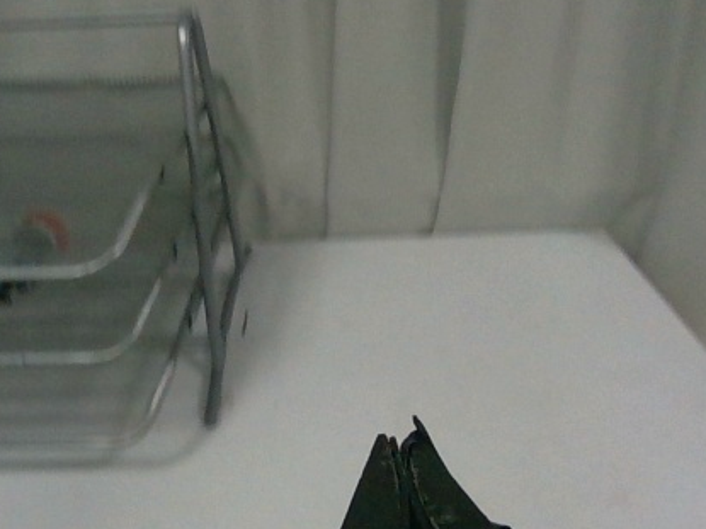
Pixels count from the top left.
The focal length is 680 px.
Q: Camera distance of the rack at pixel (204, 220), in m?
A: 0.491 meters
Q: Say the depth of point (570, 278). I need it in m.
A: 0.667 meters
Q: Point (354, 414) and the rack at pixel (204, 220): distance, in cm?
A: 18.0 centimeters
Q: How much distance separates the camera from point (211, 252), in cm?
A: 51.5 centimeters
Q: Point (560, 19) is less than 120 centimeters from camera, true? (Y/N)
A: Y
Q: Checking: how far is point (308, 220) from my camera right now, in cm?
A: 72.8 centimeters
